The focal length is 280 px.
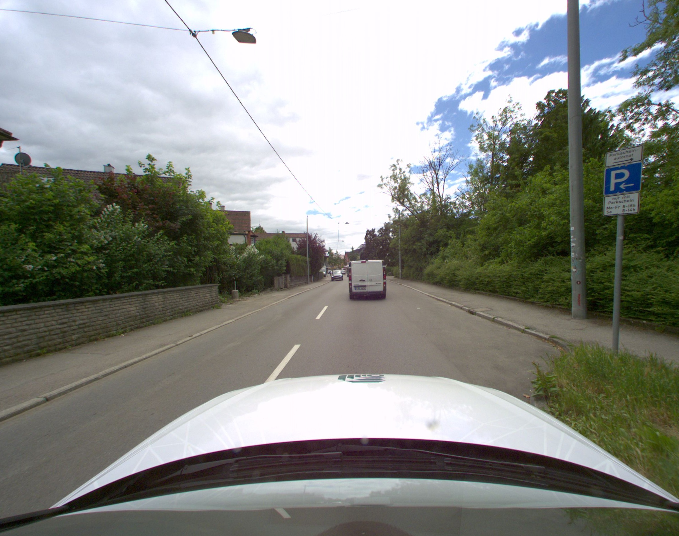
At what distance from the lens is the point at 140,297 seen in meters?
7.95

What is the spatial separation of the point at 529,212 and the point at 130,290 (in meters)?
13.8

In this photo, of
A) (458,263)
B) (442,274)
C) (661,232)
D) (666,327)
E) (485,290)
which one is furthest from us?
(442,274)

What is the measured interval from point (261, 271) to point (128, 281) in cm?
1245

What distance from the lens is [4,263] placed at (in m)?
5.96

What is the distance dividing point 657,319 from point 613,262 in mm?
1707

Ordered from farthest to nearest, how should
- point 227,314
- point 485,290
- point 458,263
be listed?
point 458,263 > point 485,290 > point 227,314

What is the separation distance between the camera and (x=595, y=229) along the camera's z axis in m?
8.23

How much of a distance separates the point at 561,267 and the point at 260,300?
45.1ft

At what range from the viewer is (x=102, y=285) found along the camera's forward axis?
8.59 metres

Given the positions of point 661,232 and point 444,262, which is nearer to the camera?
point 661,232

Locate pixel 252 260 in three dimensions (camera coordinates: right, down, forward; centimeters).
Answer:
(-594, -53, 1995)

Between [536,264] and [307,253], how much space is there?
31206mm

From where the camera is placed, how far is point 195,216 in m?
11.8

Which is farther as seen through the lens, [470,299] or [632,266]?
[470,299]

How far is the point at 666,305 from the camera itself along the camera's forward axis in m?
5.10

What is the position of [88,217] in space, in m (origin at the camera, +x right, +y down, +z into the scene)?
(-6.33, -1.26, 7.60)

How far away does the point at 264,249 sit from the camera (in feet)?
73.2

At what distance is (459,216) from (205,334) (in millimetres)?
24493

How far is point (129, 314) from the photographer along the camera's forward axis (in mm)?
7692

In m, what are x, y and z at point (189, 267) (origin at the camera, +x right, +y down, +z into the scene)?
(-6.20, 0.00, 12.19)

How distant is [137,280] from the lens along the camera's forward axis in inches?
365

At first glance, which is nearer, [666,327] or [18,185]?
[666,327]
